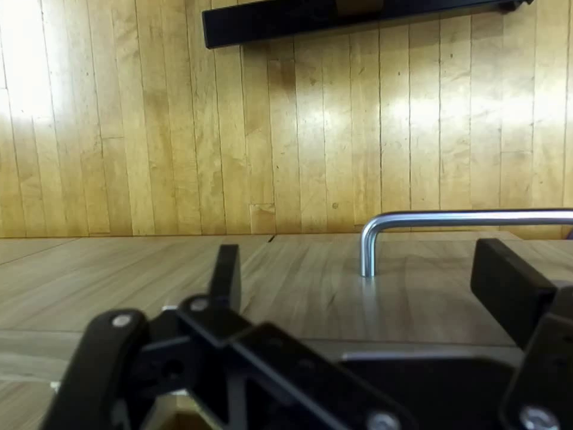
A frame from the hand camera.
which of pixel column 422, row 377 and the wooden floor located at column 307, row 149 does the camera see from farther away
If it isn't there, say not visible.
The wooden floor located at column 307, row 149 is the more distant one.

